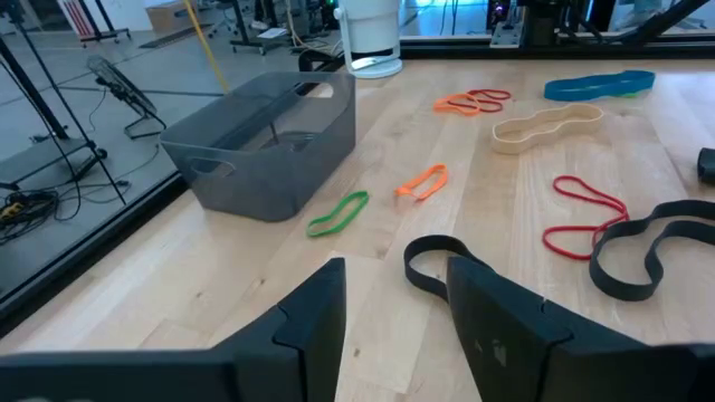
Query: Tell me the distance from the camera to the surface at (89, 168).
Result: 2.364 m
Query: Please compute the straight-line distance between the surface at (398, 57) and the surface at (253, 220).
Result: 0.479 m
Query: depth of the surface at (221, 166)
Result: 0.319 m
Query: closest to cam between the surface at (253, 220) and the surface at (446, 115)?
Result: The surface at (253, 220)
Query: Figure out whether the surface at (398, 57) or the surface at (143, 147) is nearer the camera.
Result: The surface at (398, 57)
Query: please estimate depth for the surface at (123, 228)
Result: 0.353 m
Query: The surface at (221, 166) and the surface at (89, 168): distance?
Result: 2.645 m
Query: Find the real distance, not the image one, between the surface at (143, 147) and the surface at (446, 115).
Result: 2.679 m
